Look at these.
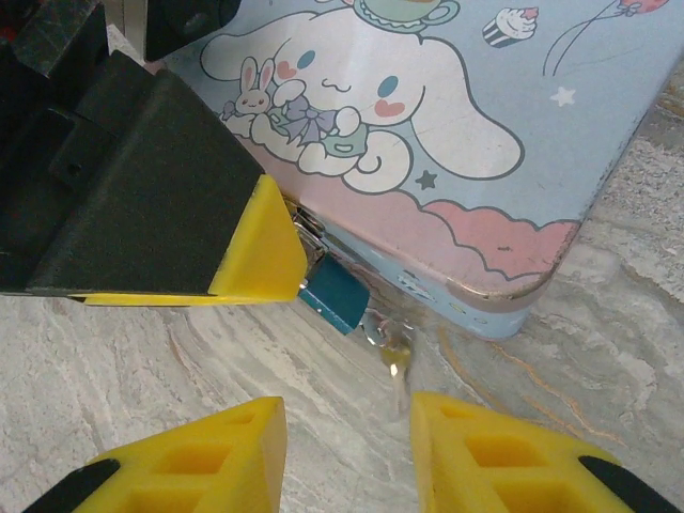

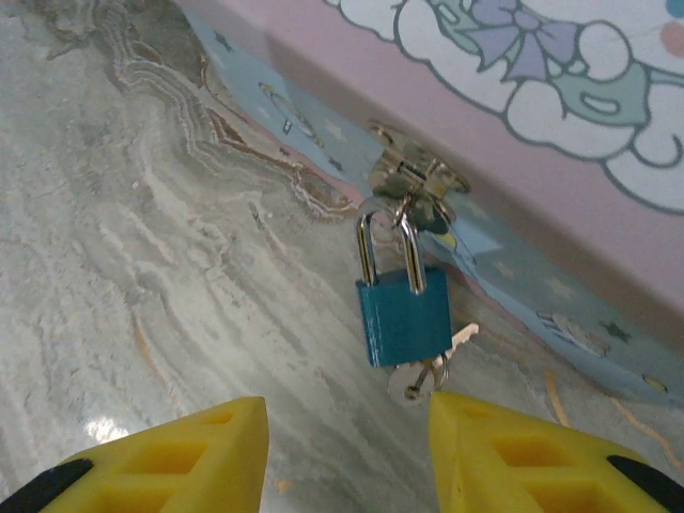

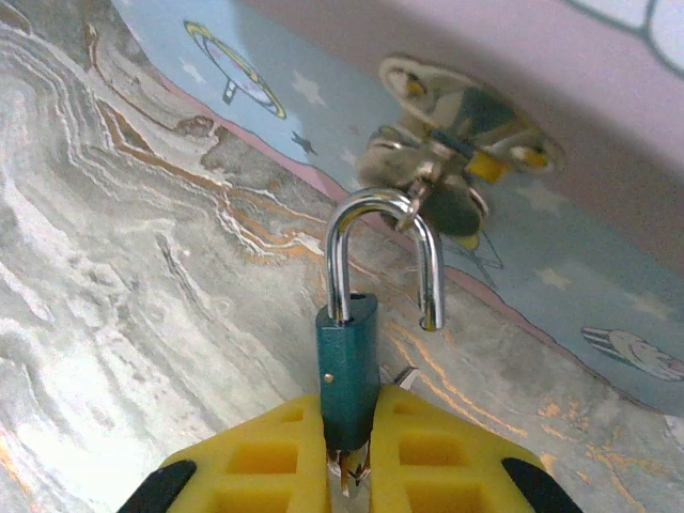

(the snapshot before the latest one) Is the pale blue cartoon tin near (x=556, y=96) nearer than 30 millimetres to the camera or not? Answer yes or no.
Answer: No.
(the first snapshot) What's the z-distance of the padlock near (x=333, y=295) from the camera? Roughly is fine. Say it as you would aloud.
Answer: One hundred fifty-four millimetres.
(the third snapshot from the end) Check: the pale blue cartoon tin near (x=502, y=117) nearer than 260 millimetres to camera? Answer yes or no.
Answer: Yes.
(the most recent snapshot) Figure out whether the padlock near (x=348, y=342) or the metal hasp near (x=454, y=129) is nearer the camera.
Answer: The metal hasp.
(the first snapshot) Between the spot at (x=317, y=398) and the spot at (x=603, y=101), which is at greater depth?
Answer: The spot at (x=317, y=398).
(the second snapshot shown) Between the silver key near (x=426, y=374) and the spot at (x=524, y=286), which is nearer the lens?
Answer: The spot at (x=524, y=286).
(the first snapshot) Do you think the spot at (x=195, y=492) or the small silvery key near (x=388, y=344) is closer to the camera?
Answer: The spot at (x=195, y=492).
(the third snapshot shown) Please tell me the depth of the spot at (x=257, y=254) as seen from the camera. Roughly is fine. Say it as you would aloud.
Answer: One hundred seven millimetres.
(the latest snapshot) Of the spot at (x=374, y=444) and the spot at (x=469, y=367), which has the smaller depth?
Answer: The spot at (x=374, y=444).
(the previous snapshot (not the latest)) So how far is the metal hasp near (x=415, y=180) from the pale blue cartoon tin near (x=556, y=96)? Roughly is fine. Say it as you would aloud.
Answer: Twenty-nine millimetres.
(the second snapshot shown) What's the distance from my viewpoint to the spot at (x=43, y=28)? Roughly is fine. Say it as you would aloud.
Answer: One hundred seventy-three millimetres.
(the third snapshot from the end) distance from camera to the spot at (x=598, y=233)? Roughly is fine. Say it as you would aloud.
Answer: One hundred sixty-six millimetres.
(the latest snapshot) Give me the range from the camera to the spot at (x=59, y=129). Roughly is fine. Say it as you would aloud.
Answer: One hundred eleven millimetres.
